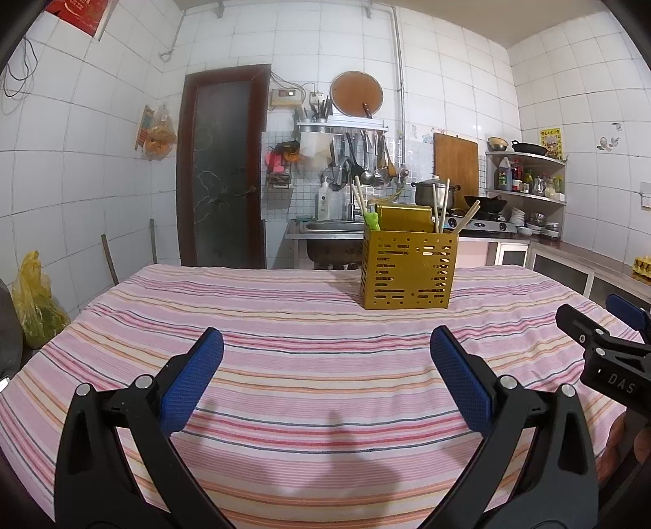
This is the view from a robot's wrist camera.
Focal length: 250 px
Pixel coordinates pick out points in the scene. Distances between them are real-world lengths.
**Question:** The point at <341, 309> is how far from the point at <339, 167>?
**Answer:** distance from the point at <339, 167> to the point at <341, 309> is roughly 1274 millimeters

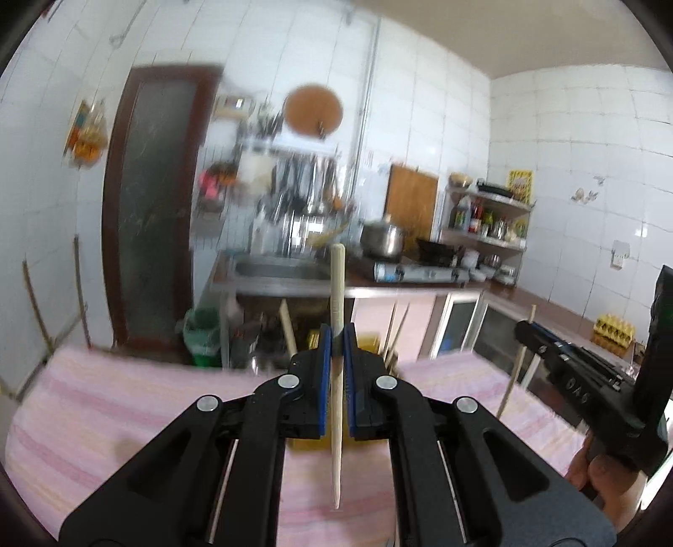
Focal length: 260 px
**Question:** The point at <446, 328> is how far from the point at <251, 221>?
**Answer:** distance from the point at <251, 221> to the point at <446, 328> is roughly 1324 millimeters

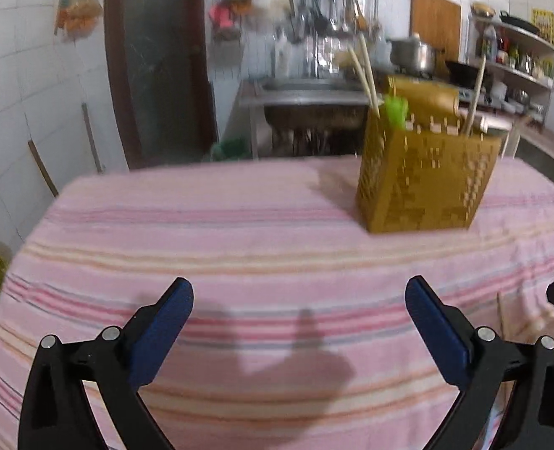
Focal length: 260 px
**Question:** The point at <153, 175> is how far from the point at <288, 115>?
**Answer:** distance from the point at <288, 115> to the point at <153, 175> is roughly 732 millimeters

